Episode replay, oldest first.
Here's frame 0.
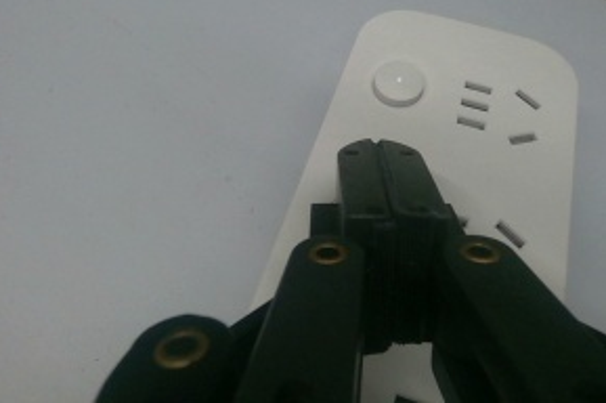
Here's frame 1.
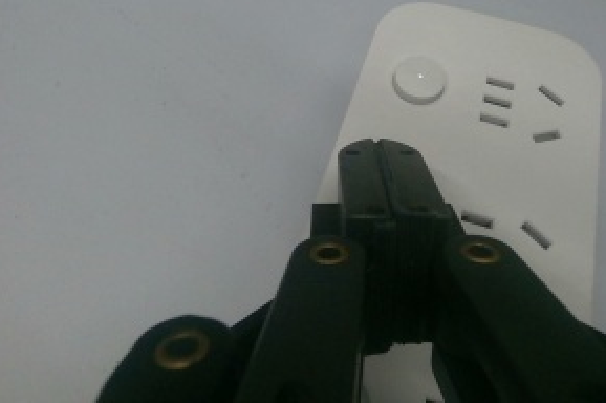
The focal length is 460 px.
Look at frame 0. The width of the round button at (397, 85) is 15 mm.
